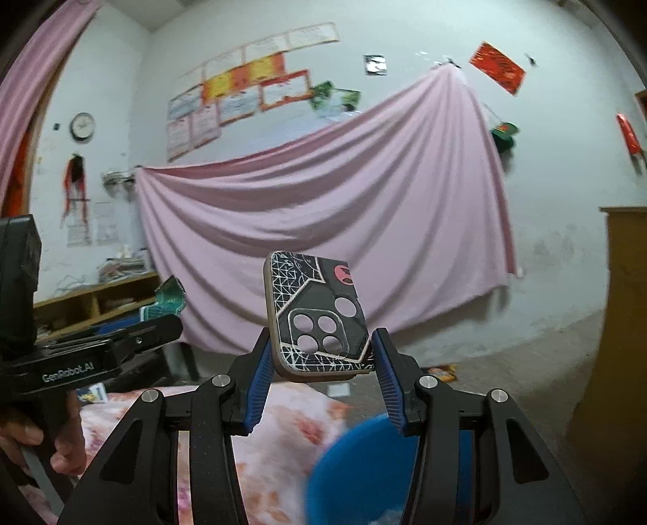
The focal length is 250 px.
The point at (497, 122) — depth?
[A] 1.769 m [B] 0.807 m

[B] 0.807 m

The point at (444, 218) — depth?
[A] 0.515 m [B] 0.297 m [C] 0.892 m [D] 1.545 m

[C] 0.892 m

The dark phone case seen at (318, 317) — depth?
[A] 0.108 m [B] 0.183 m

[A] 0.108 m

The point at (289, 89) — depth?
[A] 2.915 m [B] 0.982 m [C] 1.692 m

[B] 0.982 m

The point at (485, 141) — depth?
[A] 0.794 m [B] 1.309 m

[A] 0.794 m

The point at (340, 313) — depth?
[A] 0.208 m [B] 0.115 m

[B] 0.115 m

